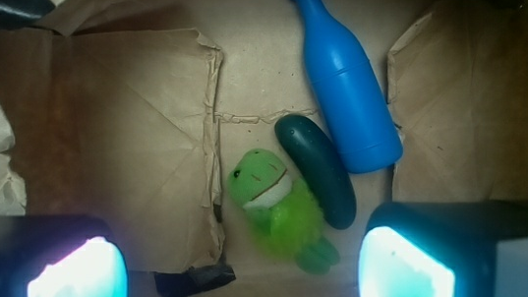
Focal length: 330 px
Hey, how wide's the green animal?
About 1.5 in
What's your best estimate of how long the green animal is?
About 3.0 in
What's the range from the camera to the green animal?
About 6.6 in
